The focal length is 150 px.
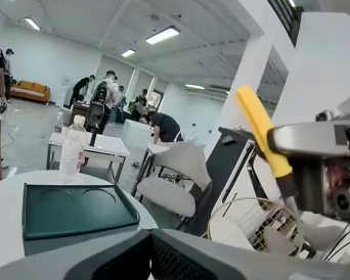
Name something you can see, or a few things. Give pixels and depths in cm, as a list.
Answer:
- bottle (72, 151): 37.5 cm
- screwdriver (258, 129): 13.7 cm
- tray (79, 208): 27.1 cm

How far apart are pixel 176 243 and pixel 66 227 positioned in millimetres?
257

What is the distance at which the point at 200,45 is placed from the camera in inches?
131.92

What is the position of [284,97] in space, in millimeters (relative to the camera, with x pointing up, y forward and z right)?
(658, 2132, 1657)

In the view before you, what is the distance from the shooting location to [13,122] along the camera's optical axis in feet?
7.442

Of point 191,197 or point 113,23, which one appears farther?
point 113,23

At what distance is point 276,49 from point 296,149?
2553 millimetres

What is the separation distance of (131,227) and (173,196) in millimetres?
794

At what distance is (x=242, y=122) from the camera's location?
188.3cm

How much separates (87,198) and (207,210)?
116.8 cm

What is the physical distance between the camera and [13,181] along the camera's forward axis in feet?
0.943

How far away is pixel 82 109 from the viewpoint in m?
2.754

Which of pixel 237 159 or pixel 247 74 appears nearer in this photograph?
pixel 237 159

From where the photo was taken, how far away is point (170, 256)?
0.078m

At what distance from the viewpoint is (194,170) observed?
1230 millimetres

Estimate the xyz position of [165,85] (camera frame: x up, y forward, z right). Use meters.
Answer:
(1.952, 5.376, -0.317)

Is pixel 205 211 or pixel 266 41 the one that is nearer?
pixel 205 211

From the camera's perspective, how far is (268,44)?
1724mm
